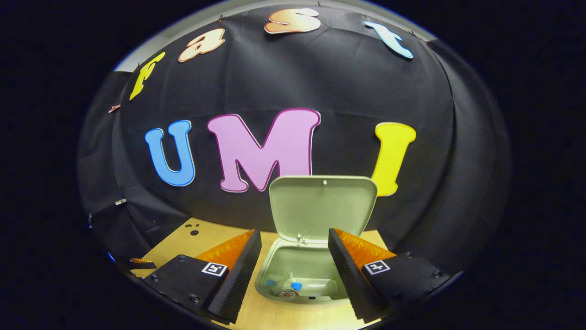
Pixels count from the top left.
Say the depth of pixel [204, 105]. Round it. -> 37 cm
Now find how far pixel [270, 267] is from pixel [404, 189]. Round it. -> 54 cm
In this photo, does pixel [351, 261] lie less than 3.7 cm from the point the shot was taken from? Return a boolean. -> false
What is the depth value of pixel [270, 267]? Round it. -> 24 cm
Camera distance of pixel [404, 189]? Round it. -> 44 cm
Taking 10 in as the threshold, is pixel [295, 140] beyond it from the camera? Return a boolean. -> true
